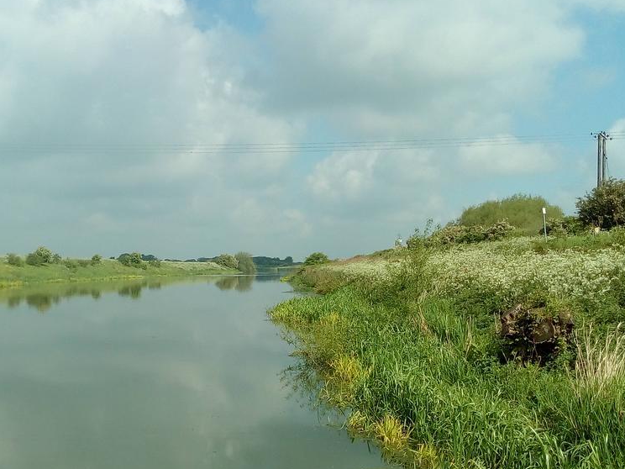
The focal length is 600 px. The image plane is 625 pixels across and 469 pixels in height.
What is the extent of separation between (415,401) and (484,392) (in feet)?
2.85

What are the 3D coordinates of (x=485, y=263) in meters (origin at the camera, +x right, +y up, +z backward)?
(4.84, -0.86, -17.51)

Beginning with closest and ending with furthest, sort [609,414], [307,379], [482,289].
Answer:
[609,414]
[307,379]
[482,289]

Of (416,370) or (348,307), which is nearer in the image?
(416,370)

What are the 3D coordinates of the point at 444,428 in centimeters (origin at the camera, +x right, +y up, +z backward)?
(144, -213, -664)

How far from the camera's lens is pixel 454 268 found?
57.5 feet

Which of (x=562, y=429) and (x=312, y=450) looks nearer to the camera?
(x=562, y=429)

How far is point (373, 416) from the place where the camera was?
8035 millimetres

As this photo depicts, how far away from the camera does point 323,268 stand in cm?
4837

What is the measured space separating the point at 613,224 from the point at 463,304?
15469 mm

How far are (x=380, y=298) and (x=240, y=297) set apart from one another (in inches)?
856

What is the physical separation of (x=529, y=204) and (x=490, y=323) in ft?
122

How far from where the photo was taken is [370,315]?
46.7ft

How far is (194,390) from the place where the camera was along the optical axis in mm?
10398

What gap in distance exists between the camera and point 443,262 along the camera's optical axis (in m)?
19.7

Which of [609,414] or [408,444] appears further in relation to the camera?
[408,444]

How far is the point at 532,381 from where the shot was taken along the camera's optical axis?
7296mm

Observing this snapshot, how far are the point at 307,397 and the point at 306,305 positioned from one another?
32.6 ft

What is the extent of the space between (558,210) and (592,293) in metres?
40.6

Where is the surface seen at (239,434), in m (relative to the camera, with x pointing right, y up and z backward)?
(-0.95, -2.61, -7.68)

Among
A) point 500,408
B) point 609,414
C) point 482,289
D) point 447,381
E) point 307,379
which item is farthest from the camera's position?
point 482,289

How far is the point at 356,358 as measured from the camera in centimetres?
1074

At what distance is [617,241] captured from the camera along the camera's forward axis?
18.5 metres
